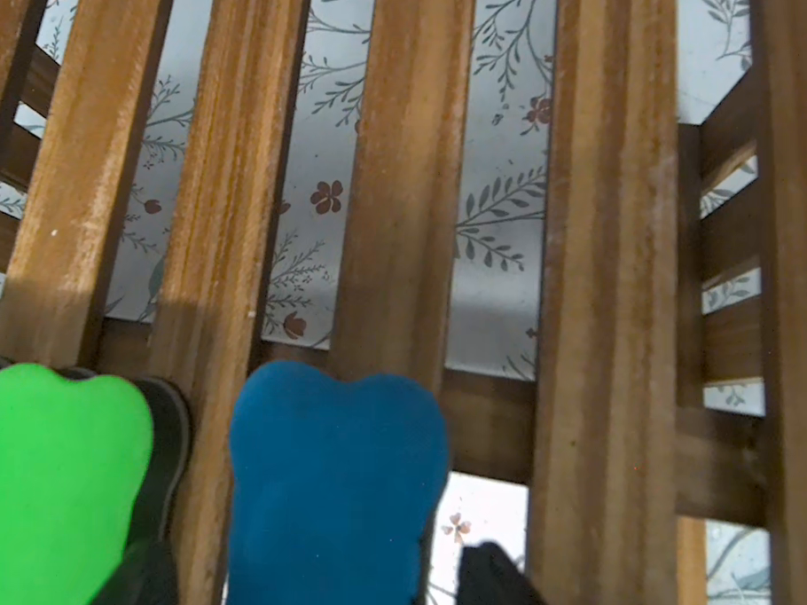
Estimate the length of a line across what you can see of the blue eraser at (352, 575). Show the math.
Physical size: about 2.9 cm
Edges: (228, 567), (425, 580)
Size in pixels = sqrt((425 - 228)^2 + (580 - 567)^2) = 197 px
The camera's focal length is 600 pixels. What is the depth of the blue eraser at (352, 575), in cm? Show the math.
Distance = focal length * physical size / size in pixels = 600 * 2.9 / 197 = 8.8 cm
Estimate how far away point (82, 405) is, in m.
0.111
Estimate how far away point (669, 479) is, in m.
0.105
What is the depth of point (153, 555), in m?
0.089
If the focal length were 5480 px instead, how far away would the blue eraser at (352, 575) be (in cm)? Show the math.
Distance = focal length * physical size / size in pixels = 5480 * 2.9 / 197 = 80.7 cm
